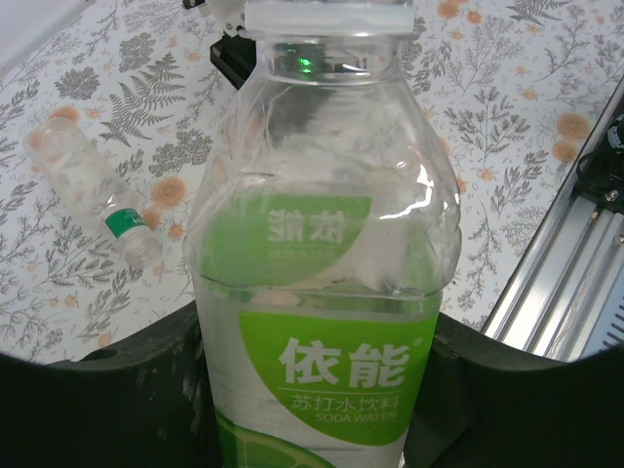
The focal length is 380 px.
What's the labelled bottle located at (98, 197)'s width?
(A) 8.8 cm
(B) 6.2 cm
(B)
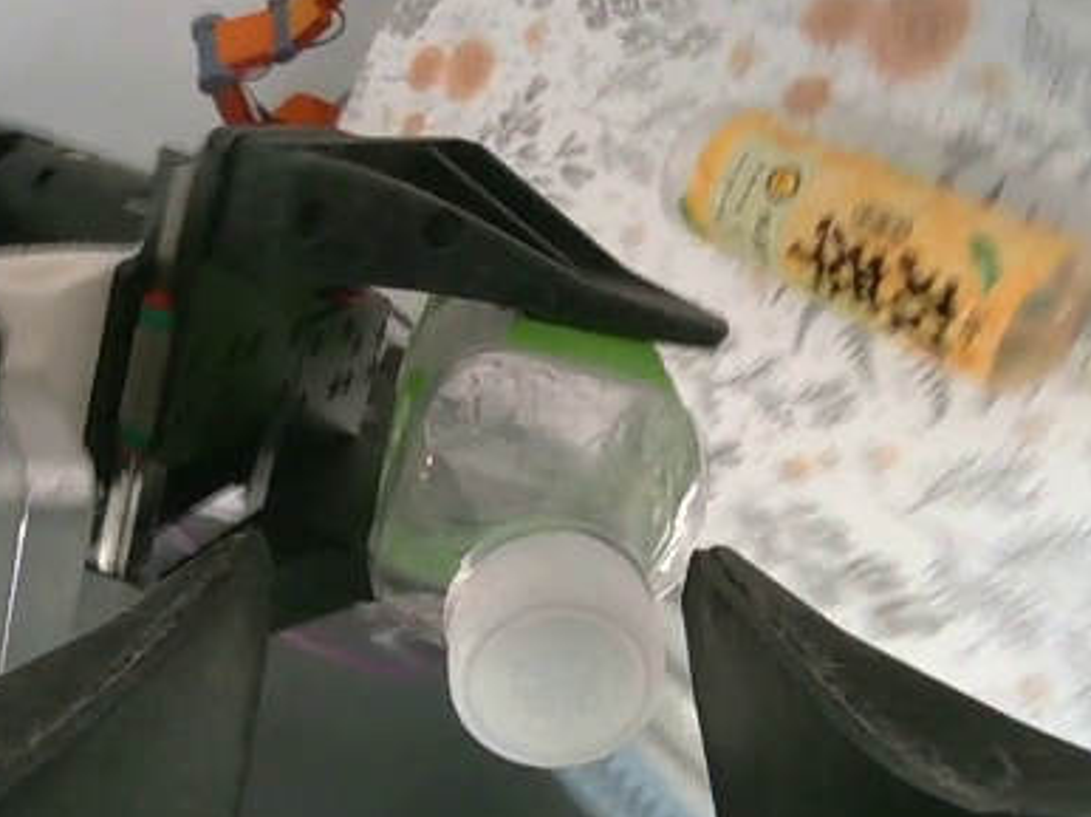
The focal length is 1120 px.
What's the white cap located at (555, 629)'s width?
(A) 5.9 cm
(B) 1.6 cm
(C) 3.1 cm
(C)
